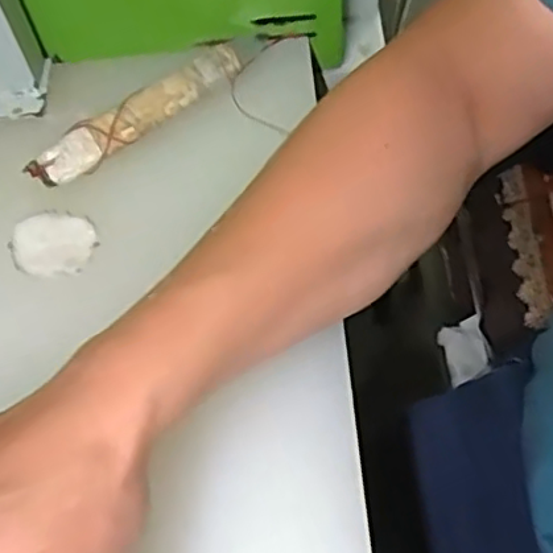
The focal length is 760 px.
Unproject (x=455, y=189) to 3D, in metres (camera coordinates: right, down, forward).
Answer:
(0.090, -0.044, 0.380)

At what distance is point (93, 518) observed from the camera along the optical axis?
0.270m

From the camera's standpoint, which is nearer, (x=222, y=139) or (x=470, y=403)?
(x=222, y=139)

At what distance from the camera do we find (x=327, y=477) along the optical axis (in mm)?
356

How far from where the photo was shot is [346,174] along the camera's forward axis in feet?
1.165

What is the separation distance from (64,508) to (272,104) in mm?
281

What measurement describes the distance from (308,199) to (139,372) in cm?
11.2

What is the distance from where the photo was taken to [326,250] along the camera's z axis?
0.346 m

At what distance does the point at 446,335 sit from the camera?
86.3 cm

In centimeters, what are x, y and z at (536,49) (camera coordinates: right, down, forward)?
(12.0, -10.5, 35.0)

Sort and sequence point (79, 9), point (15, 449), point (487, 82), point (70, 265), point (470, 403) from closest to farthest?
point (15, 449) → point (487, 82) → point (70, 265) → point (470, 403) → point (79, 9)

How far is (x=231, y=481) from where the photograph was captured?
354 mm

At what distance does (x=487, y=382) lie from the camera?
0.533 metres

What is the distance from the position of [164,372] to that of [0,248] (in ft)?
0.577

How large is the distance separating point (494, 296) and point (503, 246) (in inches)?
2.39

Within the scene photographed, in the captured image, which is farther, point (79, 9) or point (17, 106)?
point (79, 9)

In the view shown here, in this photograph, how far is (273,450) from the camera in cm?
36.0

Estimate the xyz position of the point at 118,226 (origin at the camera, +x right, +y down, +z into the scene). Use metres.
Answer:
(-0.090, -0.029, 0.431)

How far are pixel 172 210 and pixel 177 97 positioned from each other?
2.89 inches

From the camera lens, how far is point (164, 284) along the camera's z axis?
34.1 cm

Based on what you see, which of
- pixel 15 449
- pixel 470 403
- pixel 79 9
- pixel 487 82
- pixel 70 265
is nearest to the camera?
pixel 15 449

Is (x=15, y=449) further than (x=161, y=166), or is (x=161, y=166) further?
(x=161, y=166)

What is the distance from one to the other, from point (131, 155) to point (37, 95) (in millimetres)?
85
